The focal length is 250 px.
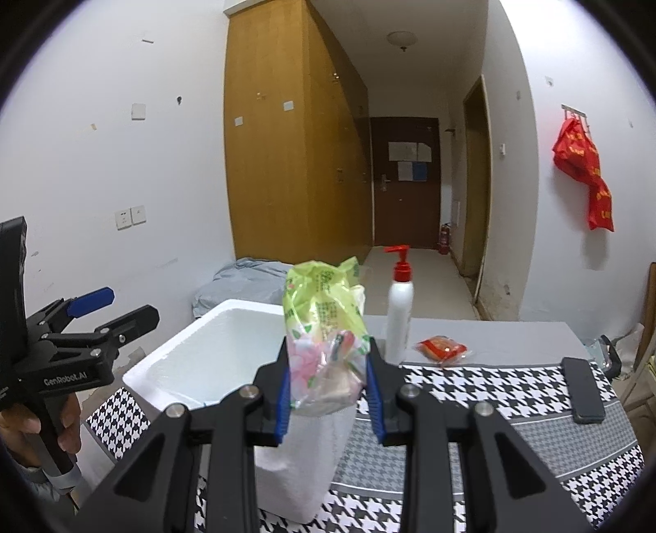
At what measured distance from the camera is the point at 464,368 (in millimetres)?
369

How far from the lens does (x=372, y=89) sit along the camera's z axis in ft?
9.84

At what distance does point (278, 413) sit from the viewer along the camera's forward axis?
0.07m

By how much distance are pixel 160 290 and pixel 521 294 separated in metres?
1.96

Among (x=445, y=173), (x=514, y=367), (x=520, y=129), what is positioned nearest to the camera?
(x=514, y=367)

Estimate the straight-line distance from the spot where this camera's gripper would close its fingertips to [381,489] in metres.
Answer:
0.22

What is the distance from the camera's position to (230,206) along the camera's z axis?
155.9 cm

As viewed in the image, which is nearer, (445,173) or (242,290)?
(242,290)

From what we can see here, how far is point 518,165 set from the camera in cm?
106.8

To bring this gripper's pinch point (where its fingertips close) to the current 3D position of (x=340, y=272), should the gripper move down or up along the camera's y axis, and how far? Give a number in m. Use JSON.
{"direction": "up", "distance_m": 0.040}

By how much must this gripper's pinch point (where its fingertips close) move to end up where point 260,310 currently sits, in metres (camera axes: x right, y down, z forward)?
(-0.078, -0.001, 0.148)

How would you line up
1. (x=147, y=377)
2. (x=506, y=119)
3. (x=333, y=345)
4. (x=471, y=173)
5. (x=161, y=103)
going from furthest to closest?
(x=471, y=173) > (x=506, y=119) > (x=161, y=103) > (x=147, y=377) > (x=333, y=345)

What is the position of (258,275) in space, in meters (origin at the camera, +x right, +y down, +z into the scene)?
(-0.417, -0.021, 1.463)

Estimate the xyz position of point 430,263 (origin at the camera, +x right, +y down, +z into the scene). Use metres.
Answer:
(1.341, -0.214, 3.125)

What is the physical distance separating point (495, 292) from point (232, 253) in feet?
6.29

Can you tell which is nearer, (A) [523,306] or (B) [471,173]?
(A) [523,306]

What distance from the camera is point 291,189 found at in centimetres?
139.2

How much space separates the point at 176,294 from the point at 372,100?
3699mm

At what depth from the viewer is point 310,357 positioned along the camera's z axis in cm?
9.6

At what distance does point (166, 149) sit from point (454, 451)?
1.54 m

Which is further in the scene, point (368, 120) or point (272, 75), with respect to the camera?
point (368, 120)

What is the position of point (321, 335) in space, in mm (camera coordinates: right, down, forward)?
(-3, 23, 103)

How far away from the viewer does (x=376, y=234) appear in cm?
387.4

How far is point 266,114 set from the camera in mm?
1250

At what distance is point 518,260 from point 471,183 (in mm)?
1444

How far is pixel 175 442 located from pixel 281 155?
151.0cm

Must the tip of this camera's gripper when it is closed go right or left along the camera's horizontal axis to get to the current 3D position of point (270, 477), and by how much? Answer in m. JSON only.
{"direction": "left", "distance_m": 0.034}
